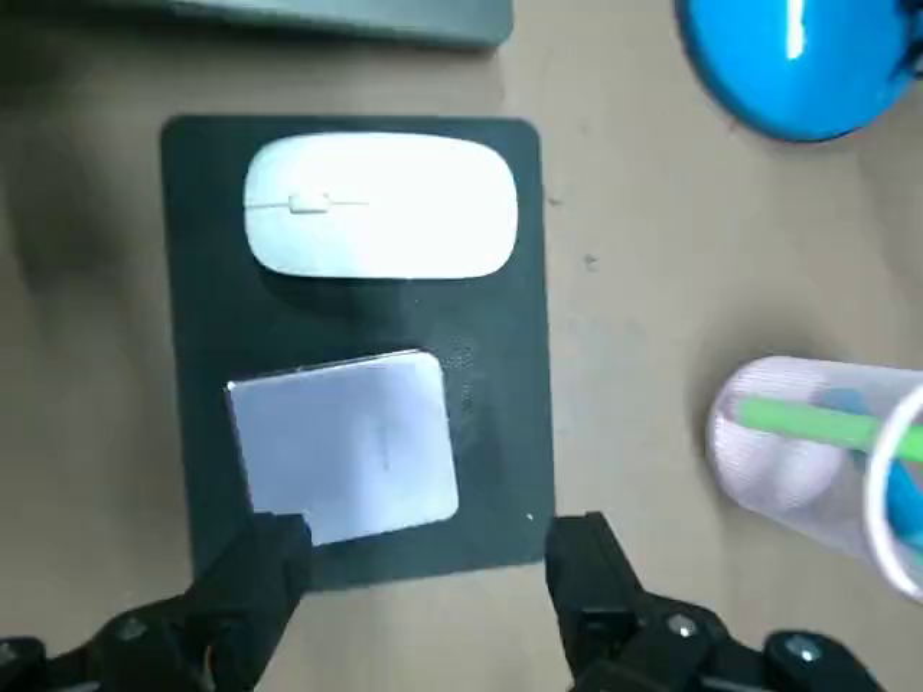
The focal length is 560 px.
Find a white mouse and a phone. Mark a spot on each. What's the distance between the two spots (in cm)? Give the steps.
White mouse: at (380, 203), depth ≈ 22.5 cm
Phone: at (346, 444), depth ≈ 23.7 cm
Gap in the image plane ≈ 10.1 cm
Depth gap = 23.7 - 22.5 = 1.2 cm
Distance = √(gap in the image plane² + depth gap²) = √(10.1² + 1.2²) = 10.2 cm
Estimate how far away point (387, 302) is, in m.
0.248
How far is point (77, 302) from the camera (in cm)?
22.4
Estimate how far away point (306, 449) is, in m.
0.234
